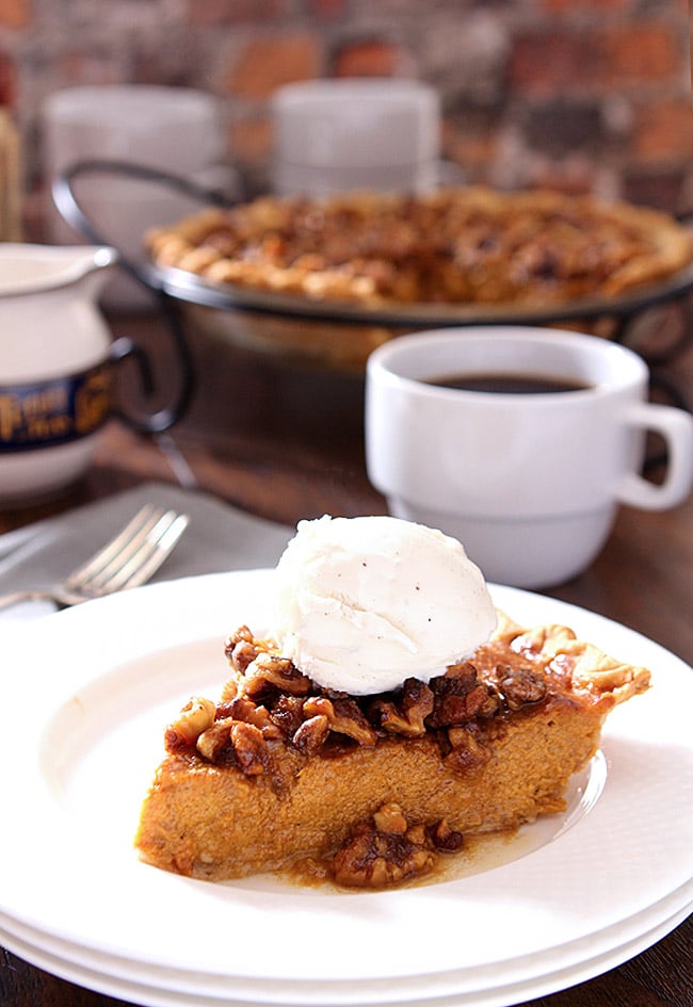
Operator: Give the depth of the scoop of vanilla ice cream relative to the camera. Measure in millimeters.
Robot: 448
Operator: Q: distance between the chopped walnut seen at (381, 854) and the white coffee mug seen at (356, 135), in millimeters?
Robot: 600
Operator: Checking: how far is the chopped walnut seen at (381, 854) from my camera right now, in millimeters?
Robot: 436
Operator: How far into the scene is the white coffee mug seen at (356, 135), counting from the camera, in millimeters?
Robot: 977
Operator: When you look at this picture and think about how far things are from the camera, which would you say is nearer, the point at (644, 568) or the point at (25, 702)?
Robot: point at (25, 702)
